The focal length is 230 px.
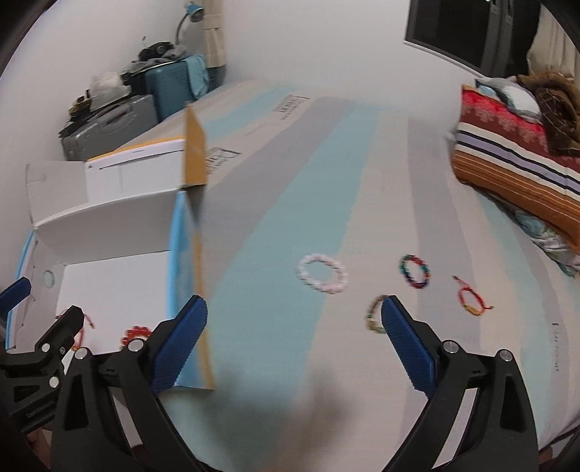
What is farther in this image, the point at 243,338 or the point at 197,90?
the point at 197,90

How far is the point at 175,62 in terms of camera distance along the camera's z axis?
30.46 inches

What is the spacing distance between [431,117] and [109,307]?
1.371m

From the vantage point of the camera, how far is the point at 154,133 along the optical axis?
0.677 metres

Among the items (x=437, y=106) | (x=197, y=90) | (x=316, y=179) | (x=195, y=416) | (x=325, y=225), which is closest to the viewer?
(x=195, y=416)

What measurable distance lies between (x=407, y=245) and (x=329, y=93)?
0.968m

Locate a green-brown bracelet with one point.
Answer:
[375,317]

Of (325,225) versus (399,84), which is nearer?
(325,225)

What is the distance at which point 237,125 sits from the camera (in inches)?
28.94

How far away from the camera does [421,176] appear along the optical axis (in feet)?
1.973

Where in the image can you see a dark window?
[466,28]

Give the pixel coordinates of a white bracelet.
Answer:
(321,273)

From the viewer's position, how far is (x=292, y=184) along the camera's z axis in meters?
0.499

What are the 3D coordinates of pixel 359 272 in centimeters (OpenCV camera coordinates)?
(11.1, 5.8, 34.3)

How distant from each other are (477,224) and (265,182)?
1.940ft

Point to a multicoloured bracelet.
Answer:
(416, 272)

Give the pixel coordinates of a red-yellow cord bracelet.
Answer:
[471,301]

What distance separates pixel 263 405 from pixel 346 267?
0.238 meters

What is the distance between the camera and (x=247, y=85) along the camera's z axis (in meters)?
1.000

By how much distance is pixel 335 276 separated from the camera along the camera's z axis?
13.12 inches

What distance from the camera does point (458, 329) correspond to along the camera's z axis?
27.2 centimetres

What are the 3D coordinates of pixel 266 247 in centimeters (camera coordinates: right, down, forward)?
(-3.9, 1.8, 36.7)
